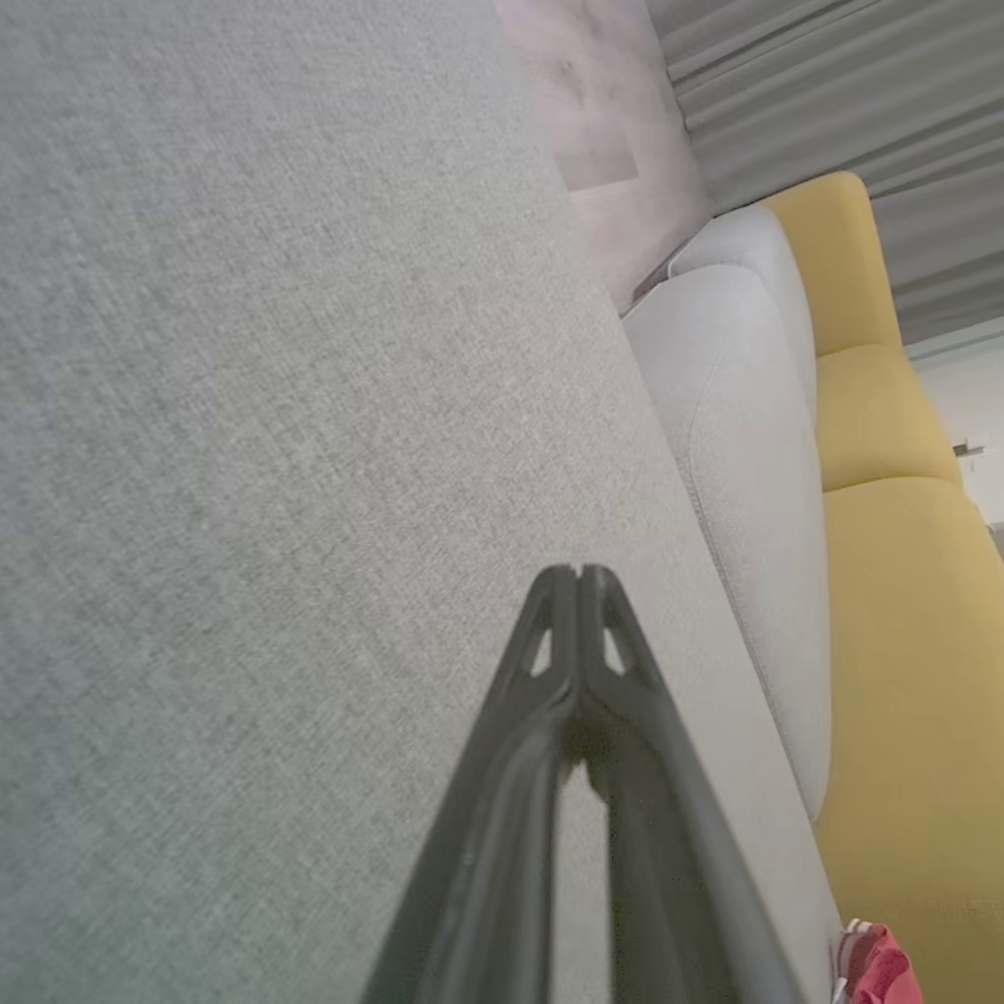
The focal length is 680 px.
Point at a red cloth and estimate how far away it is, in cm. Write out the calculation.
Location: (872, 960)
Opposite edges: (837, 962), (909, 962)
Size in pixels = 909 - 837 = 72 px
True size ~ 4.9 cm
Distance from the camera = focal length * true size / size in pixels = 680 * 4.9 / 72 = 46.3 cm
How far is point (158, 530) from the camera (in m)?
0.124
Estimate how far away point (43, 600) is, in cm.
10.7
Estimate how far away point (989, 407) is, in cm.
250.0
